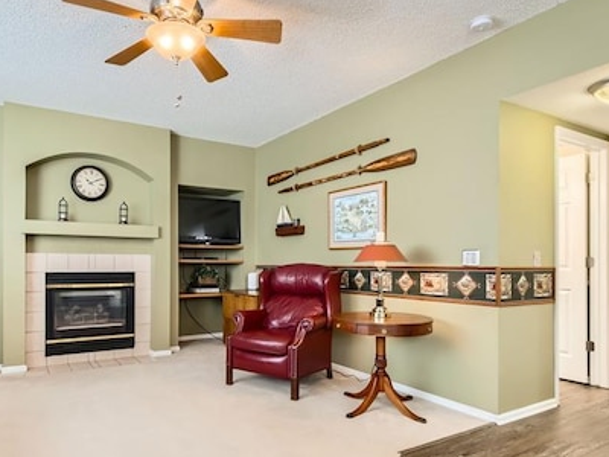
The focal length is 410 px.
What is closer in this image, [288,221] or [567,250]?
[567,250]

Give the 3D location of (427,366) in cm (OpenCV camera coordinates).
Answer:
(95, 110, 332)

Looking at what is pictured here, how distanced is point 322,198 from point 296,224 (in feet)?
1.71

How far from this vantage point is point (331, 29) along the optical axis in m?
2.90

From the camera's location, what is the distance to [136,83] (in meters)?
3.53

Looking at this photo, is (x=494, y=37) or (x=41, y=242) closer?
(x=494, y=37)

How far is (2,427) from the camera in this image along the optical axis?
2286mm

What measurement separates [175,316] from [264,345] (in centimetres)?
198

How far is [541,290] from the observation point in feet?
10.8

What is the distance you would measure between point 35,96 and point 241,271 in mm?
3180

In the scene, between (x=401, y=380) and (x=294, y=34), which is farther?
(x=401, y=380)

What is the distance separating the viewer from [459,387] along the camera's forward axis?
10.2 ft

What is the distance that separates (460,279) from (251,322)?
1766mm

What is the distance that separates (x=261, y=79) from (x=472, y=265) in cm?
226

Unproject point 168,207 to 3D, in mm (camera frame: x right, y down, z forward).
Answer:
(-1624, -233, 4728)

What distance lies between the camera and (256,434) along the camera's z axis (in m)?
2.42

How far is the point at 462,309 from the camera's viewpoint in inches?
124

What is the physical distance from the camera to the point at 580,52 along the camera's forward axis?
2.74 meters

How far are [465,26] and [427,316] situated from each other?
6.67ft

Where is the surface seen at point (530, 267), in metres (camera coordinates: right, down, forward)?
(1.61, 0.30, 3.22)

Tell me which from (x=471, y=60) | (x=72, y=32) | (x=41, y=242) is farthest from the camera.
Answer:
(x=41, y=242)

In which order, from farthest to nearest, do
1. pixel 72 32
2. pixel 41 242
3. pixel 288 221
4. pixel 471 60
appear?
pixel 288 221, pixel 41 242, pixel 471 60, pixel 72 32

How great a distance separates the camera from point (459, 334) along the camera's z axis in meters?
3.16
